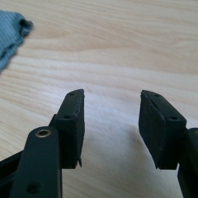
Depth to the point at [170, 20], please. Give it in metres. 0.173 m
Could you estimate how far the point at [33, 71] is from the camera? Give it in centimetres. 14.6 cm
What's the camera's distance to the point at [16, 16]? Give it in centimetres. 17.7 cm
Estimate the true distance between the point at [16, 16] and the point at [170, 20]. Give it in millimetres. 151 mm
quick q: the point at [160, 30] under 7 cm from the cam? nope
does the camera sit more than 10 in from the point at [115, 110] nope
